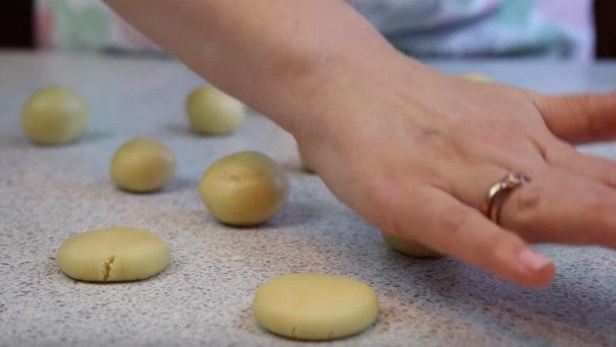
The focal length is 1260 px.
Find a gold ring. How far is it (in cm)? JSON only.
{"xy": [502, 193], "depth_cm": 43.8}
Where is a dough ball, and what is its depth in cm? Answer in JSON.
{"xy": [314, 307], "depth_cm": 42.0}
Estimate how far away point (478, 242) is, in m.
0.417
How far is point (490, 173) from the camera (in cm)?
44.5
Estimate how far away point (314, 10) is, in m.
0.500
